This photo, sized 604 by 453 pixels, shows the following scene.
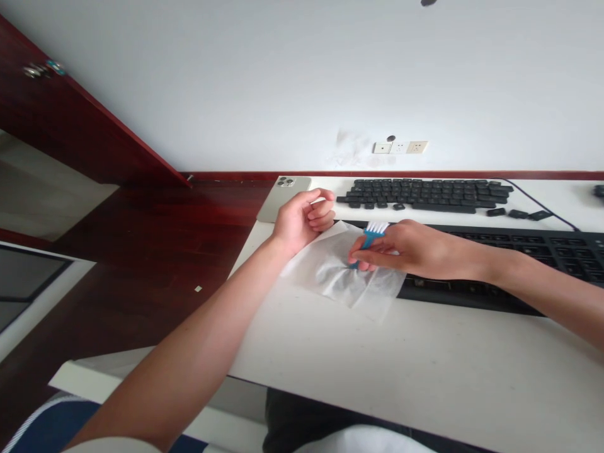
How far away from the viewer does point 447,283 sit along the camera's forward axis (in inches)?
9.97

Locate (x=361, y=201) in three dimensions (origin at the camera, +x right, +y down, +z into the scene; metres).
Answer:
(0.111, -0.062, 0.363)

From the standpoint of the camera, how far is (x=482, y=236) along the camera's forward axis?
28.0 cm

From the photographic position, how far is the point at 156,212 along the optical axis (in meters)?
1.636

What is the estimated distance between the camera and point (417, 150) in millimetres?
1060

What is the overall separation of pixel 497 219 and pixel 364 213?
0.200 m

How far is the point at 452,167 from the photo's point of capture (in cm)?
112.0

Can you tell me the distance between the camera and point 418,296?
0.251 m

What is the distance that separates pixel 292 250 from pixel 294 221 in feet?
0.200

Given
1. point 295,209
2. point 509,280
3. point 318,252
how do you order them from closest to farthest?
1. point 509,280
2. point 295,209
3. point 318,252

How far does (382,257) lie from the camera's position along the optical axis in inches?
8.63

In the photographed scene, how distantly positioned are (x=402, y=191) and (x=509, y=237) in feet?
0.576

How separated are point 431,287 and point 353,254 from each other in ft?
0.395

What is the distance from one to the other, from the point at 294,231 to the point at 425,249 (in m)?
0.159

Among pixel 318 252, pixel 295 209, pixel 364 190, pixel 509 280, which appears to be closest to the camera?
pixel 509 280

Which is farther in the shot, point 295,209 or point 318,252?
point 318,252

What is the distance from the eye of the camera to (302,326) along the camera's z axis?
25.6 cm

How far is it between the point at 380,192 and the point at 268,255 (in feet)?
0.852

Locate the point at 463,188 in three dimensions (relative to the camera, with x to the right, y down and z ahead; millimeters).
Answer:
(289, -90, 346)

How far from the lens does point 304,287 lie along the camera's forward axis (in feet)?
0.929

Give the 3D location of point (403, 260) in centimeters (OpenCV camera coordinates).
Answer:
(10.7, 4.7, 20.5)
